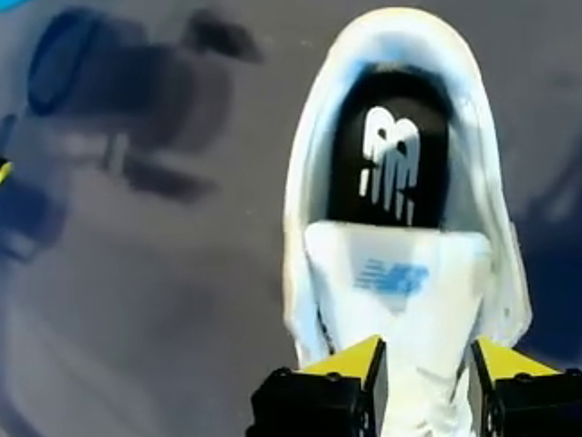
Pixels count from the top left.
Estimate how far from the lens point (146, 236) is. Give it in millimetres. 276
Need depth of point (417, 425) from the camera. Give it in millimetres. 139
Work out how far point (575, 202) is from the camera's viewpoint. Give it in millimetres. 193
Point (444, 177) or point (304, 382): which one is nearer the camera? point (304, 382)
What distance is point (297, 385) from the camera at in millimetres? 90
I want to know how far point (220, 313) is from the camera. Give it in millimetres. 263
